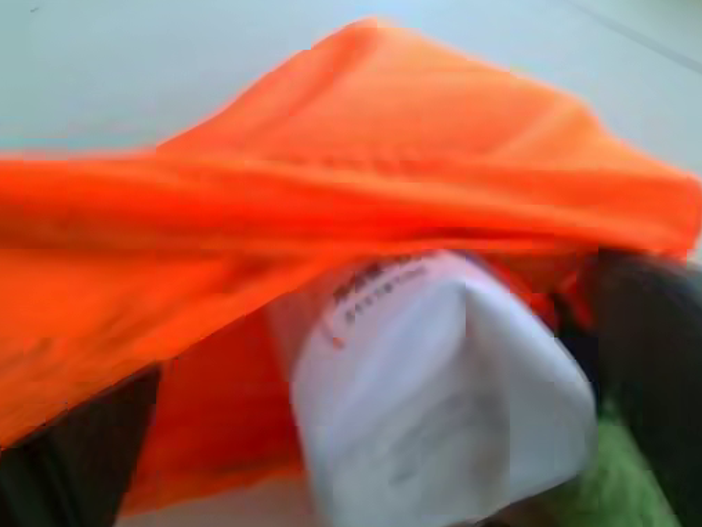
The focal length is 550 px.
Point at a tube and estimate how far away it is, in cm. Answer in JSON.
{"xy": [437, 385], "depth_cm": 7.3}
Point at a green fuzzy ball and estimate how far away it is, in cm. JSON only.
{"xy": [589, 504], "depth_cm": 8.4}
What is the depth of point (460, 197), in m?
0.09
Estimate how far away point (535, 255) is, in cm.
8.5
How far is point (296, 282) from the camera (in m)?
0.08
